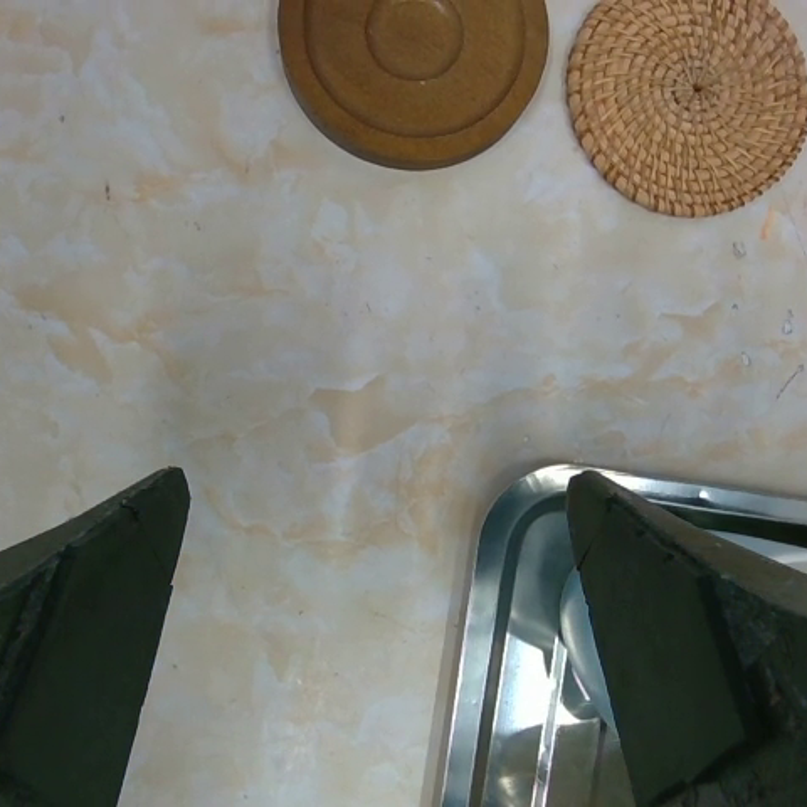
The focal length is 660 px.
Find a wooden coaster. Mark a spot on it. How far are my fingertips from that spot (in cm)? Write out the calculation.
Where the fingertips would meet: pixel (377, 489), depth ~ 14.9 cm
Wooden coaster: pixel (411, 83), depth ~ 26.3 cm
Forward = object depth - fingertip depth = 26.3 - 14.9 = 11.4 cm
Right of the fingertips ~ 1.4 cm
Down from the fingertips ~ -14.8 cm
Total distance = sqrt(forward**2 + right**2 + down**2) = sqrt(11.4**2 + 1.4**2 + (-14.8)**2) = 18.7 cm
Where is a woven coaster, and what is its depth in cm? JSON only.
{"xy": [688, 91], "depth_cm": 27.4}
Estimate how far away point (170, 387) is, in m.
0.260
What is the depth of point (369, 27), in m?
0.263
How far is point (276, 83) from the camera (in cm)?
26.6
